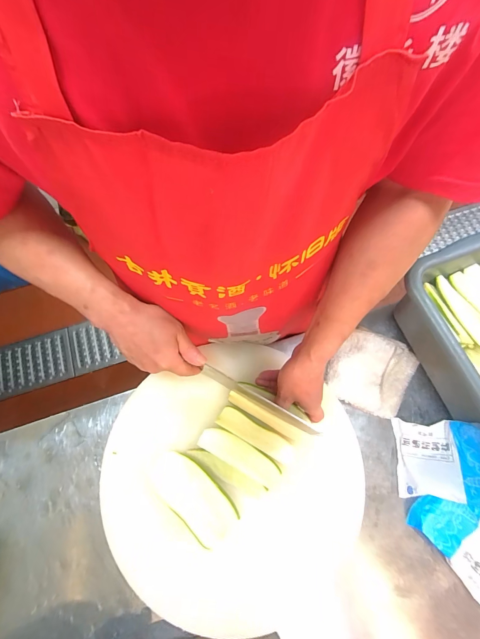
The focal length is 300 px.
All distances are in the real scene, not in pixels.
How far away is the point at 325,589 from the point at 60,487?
474mm

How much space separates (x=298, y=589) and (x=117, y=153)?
629mm

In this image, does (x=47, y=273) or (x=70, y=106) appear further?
(x=47, y=273)

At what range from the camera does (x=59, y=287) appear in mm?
346

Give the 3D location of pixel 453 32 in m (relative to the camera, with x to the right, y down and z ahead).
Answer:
(0.117, -0.158, 0.164)

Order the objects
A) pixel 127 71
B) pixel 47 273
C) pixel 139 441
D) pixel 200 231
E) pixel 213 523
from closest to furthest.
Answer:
pixel 127 71 < pixel 200 231 < pixel 47 273 < pixel 213 523 < pixel 139 441

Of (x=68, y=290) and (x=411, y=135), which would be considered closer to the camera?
(x=411, y=135)

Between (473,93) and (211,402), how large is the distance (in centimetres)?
48.4

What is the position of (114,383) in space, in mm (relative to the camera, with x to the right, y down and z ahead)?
(-593, 304, 1414)

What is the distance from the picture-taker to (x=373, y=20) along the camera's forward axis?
150 millimetres

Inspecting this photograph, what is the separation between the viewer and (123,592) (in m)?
0.483

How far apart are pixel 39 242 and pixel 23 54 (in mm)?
220

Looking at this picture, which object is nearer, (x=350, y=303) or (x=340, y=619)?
(x=350, y=303)

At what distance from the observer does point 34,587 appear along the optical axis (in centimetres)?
48.6

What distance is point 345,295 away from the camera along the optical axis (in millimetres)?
381

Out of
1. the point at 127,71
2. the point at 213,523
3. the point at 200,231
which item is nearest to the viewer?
the point at 127,71

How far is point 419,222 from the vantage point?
0.324m

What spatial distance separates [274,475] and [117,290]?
370 millimetres

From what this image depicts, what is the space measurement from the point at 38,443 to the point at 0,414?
1.056 metres

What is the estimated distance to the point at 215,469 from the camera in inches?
19.04

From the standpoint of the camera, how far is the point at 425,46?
16.7 cm

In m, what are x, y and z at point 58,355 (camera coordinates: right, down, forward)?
(-0.852, 0.171, 1.399)

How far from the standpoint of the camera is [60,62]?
5.75 inches
